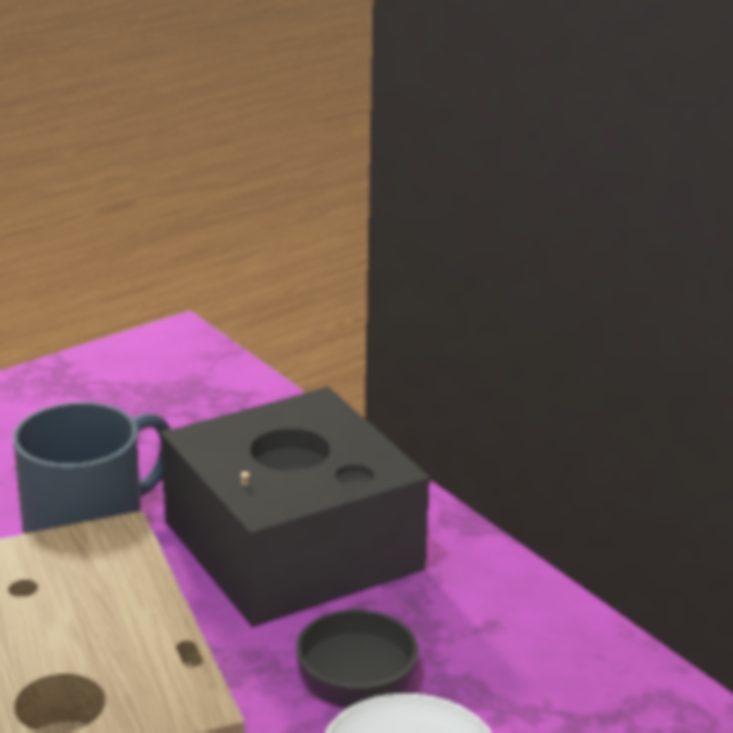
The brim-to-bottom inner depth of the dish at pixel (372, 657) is 1.5 cm.
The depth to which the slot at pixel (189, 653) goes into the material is 1.6 cm.
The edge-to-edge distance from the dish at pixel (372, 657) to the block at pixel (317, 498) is 3.1 cm.
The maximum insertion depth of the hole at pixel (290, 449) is 1.5 cm.
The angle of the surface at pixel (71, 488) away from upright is 0 deg.
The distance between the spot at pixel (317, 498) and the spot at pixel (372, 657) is 10.1 cm.
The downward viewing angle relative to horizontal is 29 deg.
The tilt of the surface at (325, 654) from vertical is 89 deg.
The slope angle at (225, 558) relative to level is 90 deg.
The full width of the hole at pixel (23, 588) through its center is 1.8 cm.
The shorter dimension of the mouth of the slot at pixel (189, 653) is 1.2 cm.
